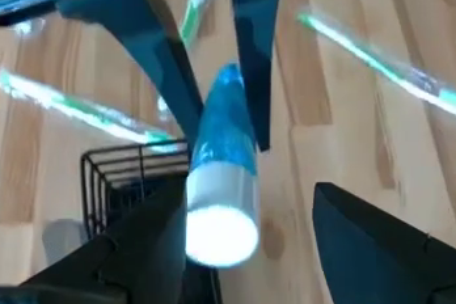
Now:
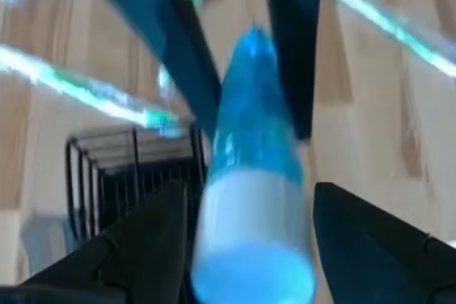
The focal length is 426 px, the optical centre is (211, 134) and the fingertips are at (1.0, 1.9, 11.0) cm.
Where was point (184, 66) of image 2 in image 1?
[177, 95]
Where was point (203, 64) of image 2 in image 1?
[191, 93]
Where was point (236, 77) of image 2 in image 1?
[212, 100]
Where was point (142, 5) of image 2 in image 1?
[144, 46]
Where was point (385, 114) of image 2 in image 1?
[361, 133]
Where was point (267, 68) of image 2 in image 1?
[237, 91]
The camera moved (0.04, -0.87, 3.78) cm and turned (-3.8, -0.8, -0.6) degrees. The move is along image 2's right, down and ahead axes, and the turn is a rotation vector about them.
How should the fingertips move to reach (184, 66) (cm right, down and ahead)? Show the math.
In image 1: (177, 95)
Lens distortion: small
Without the rotation = (177, 95) rotated by (3.8, 0.8, 0.6) degrees = (183, 66)
Shift in x = 183 - 184 = -1 px, too small to triangulate
Depth by eye ~ 11.6 cm
Right of the camera = (x - centre x) * depth / focal length = (184 - 211) * 11.6 / 426 = -0.7 cm
Down from the camera = (y - centre y) * depth / focal length = (66 - 134) * 11.6 / 426 = -1.9 cm
From the fingertips = (right, down, depth) - fingertips = (-0.7, -1.9, 11.6) - (1.0, 1.9, 11.0) = (-1.7, -3.8, 0.6) cm
Between the fingers? no
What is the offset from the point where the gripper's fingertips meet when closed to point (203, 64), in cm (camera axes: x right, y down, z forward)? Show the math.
In image 1: (191, 93)
Lens distortion: small
Without the rotation = (191, 93) rotated by (3.8, 0.8, 0.6) degrees = (197, 64)
Shift in x = 197 - 203 = -6 px, too small to triangulate
Depth by eye ~ 11.6 cm
Right of the camera = (x - centre x) * depth / focal length = (203 - 211) * 11.6 / 426 = -0.2 cm
Down from the camera = (y - centre y) * depth / focal length = (64 - 134) * 11.6 / 426 = -1.9 cm
From the fingertips = (right, down, depth) - fingertips = (-0.2, -1.9, 11.6) - (1.0, 1.9, 11.0) = (-1.2, -3.8, 0.6) cm
Between the fingers? no
